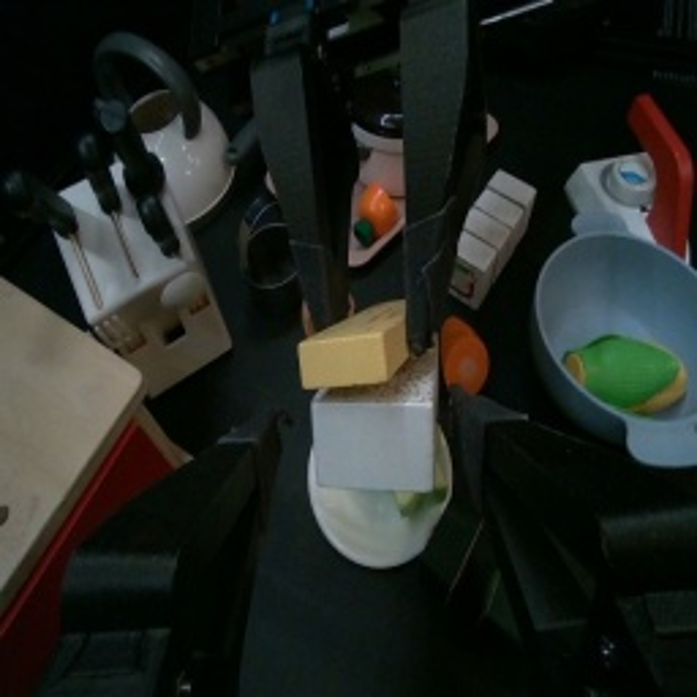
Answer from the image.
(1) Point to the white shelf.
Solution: I can't answer that: there isn't a white shelf in the photo.
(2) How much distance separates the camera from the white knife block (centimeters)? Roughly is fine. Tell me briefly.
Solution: 27cm or so.
